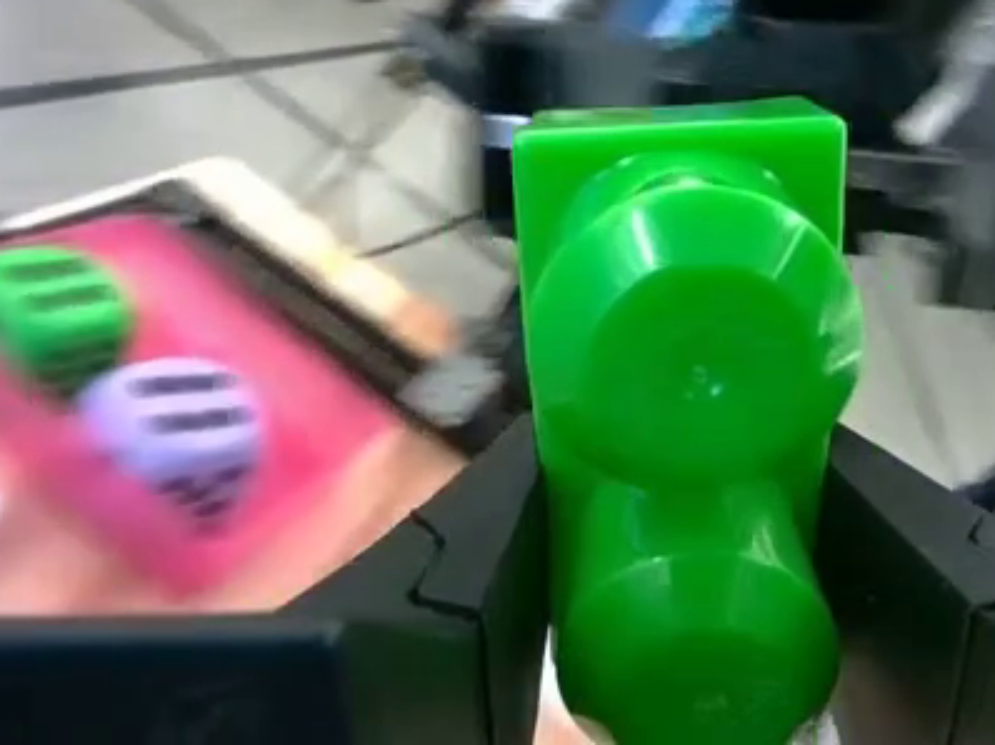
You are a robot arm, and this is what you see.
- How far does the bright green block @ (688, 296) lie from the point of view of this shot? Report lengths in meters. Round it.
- 0.07 m.
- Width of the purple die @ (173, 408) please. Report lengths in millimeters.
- 101 mm.
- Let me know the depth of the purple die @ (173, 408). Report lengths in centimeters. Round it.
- 47 cm.
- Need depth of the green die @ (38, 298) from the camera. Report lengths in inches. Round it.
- 19 in.
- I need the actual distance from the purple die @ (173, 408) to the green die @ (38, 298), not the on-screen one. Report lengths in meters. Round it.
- 0.10 m.
